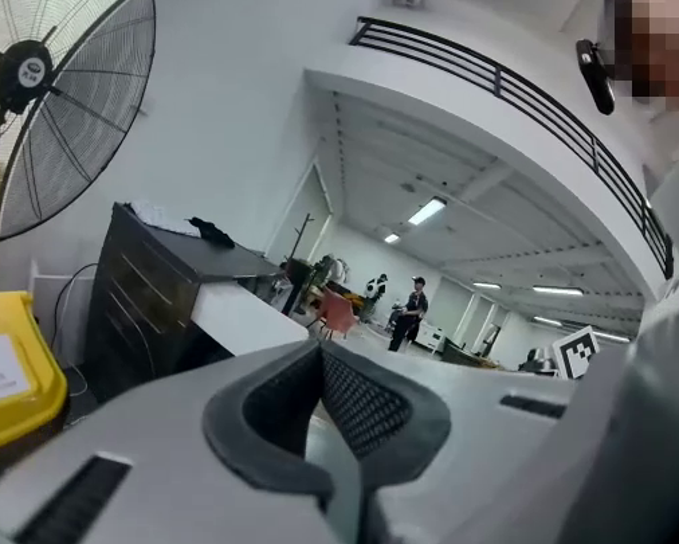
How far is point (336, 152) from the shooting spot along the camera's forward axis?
2841mm

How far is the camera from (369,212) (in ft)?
16.239

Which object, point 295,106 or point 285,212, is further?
point 285,212

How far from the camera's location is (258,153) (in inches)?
54.66

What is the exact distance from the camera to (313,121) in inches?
74.57

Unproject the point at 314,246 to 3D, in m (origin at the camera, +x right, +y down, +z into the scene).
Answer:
(-0.686, -0.704, 5.534)

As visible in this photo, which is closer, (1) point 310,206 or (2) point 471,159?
(2) point 471,159

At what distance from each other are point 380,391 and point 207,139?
1382mm

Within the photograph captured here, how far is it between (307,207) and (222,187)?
2277 millimetres

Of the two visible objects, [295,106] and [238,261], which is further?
[295,106]

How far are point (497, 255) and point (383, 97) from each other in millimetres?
3987

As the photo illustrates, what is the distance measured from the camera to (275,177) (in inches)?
72.58

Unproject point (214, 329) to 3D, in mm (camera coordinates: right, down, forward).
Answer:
(-301, 148, 437)

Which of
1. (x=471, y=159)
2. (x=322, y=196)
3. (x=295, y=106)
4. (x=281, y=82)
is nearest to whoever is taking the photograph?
(x=281, y=82)

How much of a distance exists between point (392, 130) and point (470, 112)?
40.15 inches

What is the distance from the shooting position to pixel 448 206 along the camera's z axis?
302.4 cm

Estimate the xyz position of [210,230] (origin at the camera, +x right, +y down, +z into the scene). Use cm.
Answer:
(-57.7, -17.6, 78.3)

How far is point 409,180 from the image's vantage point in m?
2.846

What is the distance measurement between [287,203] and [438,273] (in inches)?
193.82

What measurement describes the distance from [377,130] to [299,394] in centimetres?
271.2

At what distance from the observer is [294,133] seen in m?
1.699

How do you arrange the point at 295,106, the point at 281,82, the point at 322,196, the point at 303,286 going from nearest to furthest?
the point at 281,82, the point at 295,106, the point at 303,286, the point at 322,196

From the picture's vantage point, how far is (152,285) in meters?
0.414
